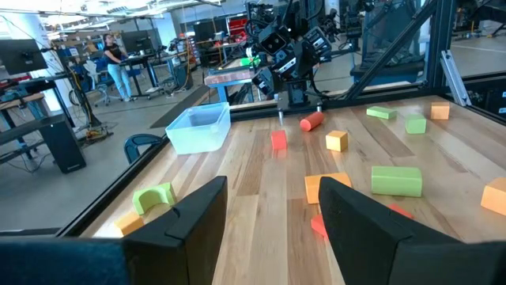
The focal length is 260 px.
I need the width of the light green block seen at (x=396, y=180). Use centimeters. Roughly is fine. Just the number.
4
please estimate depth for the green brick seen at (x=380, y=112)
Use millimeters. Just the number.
599
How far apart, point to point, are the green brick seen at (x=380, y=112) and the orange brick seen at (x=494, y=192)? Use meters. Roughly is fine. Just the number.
0.34
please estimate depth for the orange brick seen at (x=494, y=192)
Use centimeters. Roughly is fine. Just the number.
29
